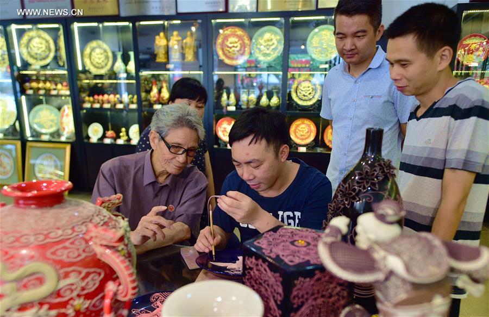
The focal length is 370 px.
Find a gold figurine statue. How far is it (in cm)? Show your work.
Pixel: (175, 47)
Edges: (175, 31), (175, 61)
Span in pixels = 61 - 31 = 30 px
True span ≈ 23.2 cm
Depth = focal length × true span / span in pixels = 370 × 23.2 / 30 = 286.1 cm
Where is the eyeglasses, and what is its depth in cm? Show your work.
Pixel: (179, 149)
Edges: (160, 136), (194, 154)
Span in pixels = √((194 - 160)² + (154 - 136)²) = 38 px
True span ≈ 13.5 cm
Depth = focal length × true span / span in pixels = 370 × 13.5 / 38 = 131.4 cm
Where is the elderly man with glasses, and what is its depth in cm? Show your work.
Pixel: (160, 181)
Edges: (140, 253), (179, 105)
Span in pixels = √((179 - 140)² + (253 - 105)²) = 153 px
True span ≈ 54.7 cm
Depth = focal length × true span / span in pixels = 370 × 54.7 / 153 = 132.3 cm
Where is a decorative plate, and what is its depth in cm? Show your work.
Pixel: (223, 263)
Edges: (195, 260), (242, 266)
Span in pixels = √((242 - 195)² + (266 - 260)²) = 47 px
True span ≈ 13.0 cm
Depth = focal length × true span / span in pixels = 370 × 13.0 / 47 = 102.3 cm
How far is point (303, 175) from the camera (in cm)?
122.7
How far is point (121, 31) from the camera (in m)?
3.067
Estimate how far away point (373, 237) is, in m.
0.648
